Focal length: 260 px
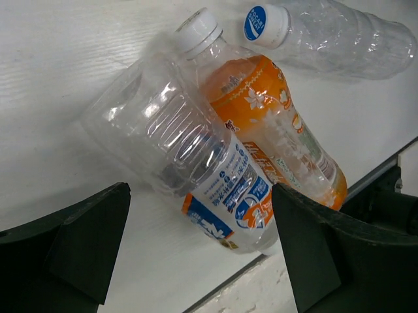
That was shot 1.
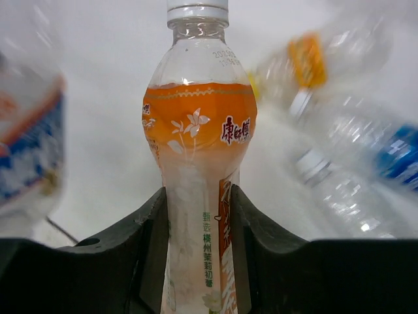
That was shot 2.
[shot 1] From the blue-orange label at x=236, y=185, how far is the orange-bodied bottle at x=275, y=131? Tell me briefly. Looks like 5 cm.
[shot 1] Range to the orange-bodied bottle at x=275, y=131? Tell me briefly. 19 cm from the camera.
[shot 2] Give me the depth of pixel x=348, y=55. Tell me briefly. Estimated at 29 cm.
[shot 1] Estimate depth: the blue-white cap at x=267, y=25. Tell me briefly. Roughly 20 cm from the viewpoint.
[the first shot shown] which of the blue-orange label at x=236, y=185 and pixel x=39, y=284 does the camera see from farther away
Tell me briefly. My answer is the blue-orange label at x=236, y=185.
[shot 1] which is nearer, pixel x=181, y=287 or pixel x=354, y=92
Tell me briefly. Pixel x=181, y=287 is closer.
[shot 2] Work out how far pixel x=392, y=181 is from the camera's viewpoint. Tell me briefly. Roughly 26 cm.
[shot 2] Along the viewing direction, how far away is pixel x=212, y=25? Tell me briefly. Approximately 12 cm.
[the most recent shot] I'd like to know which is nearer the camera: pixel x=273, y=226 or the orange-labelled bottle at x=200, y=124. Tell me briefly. It's pixel x=273, y=226.
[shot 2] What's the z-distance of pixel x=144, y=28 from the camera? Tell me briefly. The depth is 35 cm.
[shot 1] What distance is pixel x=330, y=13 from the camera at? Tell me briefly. I'd say 22 cm.
